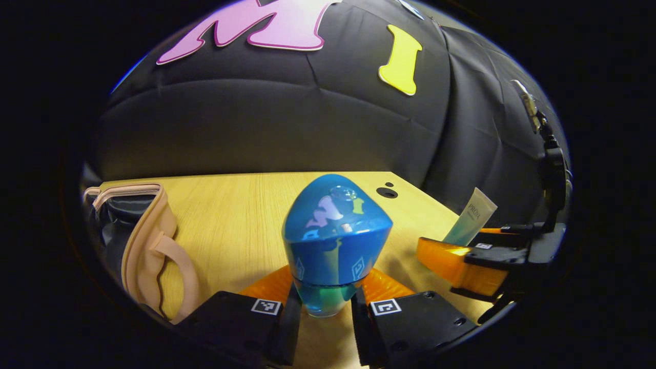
The bottle at <335, 241> is how far from the camera? Give it in millimeters.
About 52 millimetres

Camera-to-table at <230, 214> range? Give it in millimeters.
About 225 millimetres

I'd like to know which is nearer the camera: pixel <319, 144> or pixel <230, 156>.
Pixel <230, 156>

Which has the lower depth value, pixel <282, 213> or pixel <341, 277>?
Pixel <341, 277>

the depth at pixel <212, 166>? Give it in millimeters.
About 305 millimetres

Tell me the distance from the camera to pixel <407, 189>. Give it in millimeters.
About 440 millimetres

In this photo, does pixel <346, 283> lie less than 100 millimetres from the point the shot was taken from? (yes/no)
Yes

